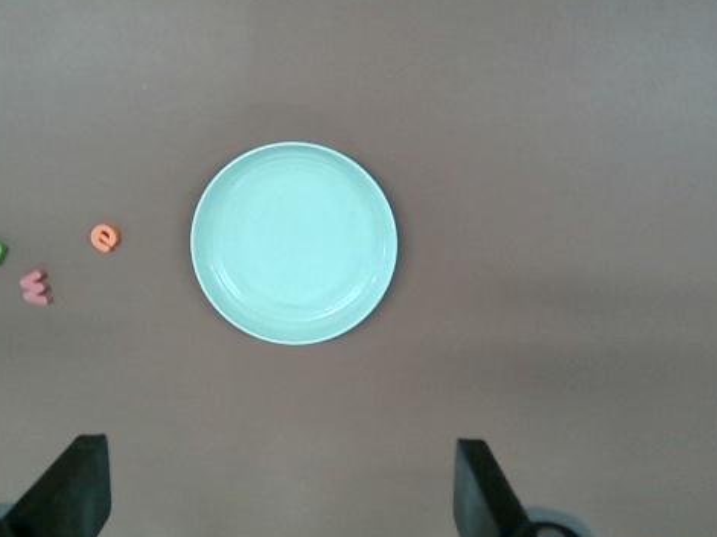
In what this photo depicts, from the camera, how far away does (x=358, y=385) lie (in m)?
0.625

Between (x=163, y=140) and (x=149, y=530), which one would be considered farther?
(x=149, y=530)

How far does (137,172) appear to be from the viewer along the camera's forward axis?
56.8cm

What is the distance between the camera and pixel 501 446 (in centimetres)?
64.4

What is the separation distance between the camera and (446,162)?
22.55 inches

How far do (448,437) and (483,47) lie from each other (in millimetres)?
398

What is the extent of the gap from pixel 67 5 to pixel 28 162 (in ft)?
0.516

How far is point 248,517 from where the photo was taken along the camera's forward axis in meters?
0.660

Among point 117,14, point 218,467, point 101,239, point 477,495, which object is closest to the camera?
point 477,495

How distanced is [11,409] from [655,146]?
2.356 feet

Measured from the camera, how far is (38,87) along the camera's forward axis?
54.6cm

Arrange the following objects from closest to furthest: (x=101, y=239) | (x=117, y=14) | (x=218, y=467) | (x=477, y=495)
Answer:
1. (x=477, y=495)
2. (x=117, y=14)
3. (x=101, y=239)
4. (x=218, y=467)

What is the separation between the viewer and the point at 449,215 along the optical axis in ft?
1.919

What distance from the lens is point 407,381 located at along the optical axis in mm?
625

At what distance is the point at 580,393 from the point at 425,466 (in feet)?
0.592

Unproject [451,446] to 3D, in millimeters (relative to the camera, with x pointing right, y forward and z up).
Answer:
(98, 643, -189)

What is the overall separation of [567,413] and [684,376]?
12.5 cm

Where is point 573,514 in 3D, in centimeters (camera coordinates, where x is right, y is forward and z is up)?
(23.3, 66.5, -26.8)

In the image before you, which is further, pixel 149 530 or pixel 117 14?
pixel 149 530

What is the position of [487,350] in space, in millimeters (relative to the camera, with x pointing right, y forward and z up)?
(132, 619, -84)

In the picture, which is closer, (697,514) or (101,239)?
(101,239)

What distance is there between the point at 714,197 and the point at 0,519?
64.2 cm

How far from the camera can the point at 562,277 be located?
60.3 cm
